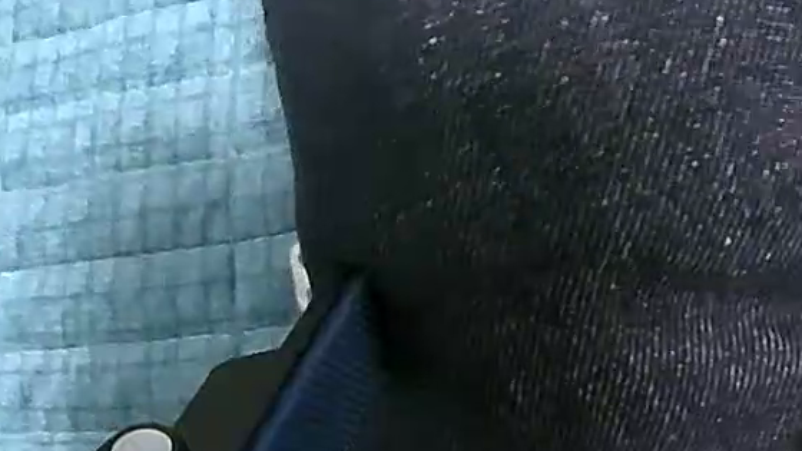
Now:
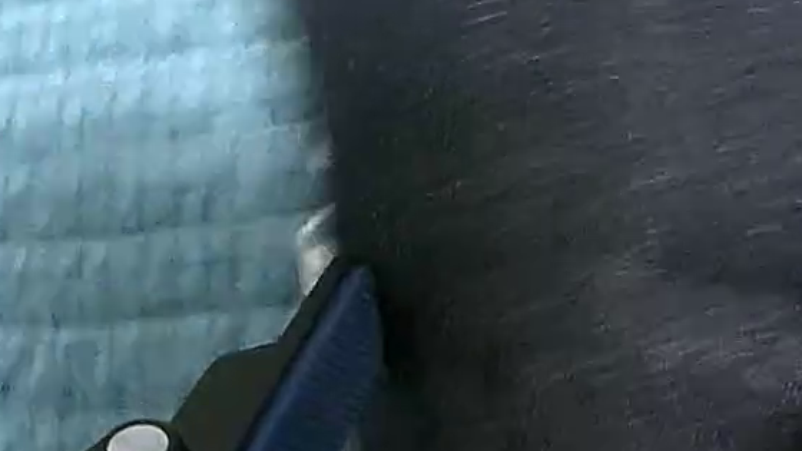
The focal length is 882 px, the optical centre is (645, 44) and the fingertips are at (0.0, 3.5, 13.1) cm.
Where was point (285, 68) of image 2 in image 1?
[277, 88]
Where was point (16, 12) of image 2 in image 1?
[30, 46]
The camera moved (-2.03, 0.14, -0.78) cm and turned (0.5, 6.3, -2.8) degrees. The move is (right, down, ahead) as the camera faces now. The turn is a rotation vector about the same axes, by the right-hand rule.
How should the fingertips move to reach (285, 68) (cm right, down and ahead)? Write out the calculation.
Same point in image 1: (277, 88)
Lens distortion: noticeable, but triangulation still works here
With the camera's turn undone = (277, 88) rotated by (-0.5, -6.3, 2.8) degrees = (155, 77)
Disparity in x = 155 - 285 = -130 px
Pixels from centre = 155 - 645 = -490 px
Depth = (focal length * move right - pixels from centre * move ahead) / disparity = (882 * (-2.03) - (-490) * (-0.78)) / (-130) = (-1790.46 - 382.2) / (-130) = -2172.66 / (-130) = 16.7 cm
Right of the camera: about -7.3 cm
Down from the camera: about 0.5 cm
Offset = (right, down, depth) - fingertips = (-7.3, 0.5, 16.7) - (0.0, 3.5, 13.1) = (-7.3, -3.0, 3.6) cm
Would the fingertips close on that exact spot? no
